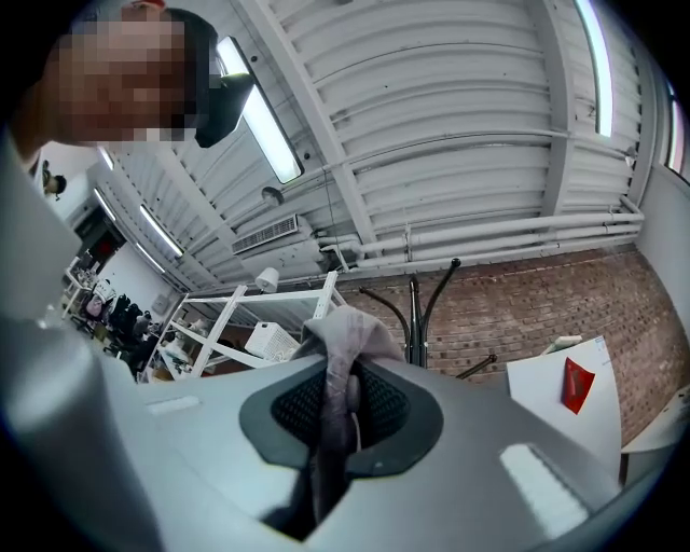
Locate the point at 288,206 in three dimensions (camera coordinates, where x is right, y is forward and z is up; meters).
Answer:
(-0.649, 1.682, 0.749)

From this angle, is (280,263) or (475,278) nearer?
(475,278)

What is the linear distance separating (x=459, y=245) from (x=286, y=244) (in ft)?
5.578

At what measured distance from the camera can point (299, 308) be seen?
1.074 meters

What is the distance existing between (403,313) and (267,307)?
3.643 ft

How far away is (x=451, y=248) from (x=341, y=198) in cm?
110.6

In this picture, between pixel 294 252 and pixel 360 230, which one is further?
pixel 294 252

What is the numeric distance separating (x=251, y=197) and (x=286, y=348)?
168.7 centimetres

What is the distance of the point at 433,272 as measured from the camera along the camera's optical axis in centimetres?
145.1

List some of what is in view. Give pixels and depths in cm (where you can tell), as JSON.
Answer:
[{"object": "brick wall", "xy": [562, 302]}, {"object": "cap", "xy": [342, 345]}, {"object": "coat rack", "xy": [416, 314], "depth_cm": 41.1}]

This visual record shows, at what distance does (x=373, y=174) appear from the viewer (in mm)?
1282

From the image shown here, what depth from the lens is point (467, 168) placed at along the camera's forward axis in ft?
3.350

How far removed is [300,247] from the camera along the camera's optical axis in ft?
5.379

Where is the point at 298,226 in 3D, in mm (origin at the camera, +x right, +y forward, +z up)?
(-469, 1504, 451)

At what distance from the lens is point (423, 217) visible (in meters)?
1.469

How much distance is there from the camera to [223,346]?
0.894 meters

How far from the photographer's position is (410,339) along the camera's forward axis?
14.63 inches
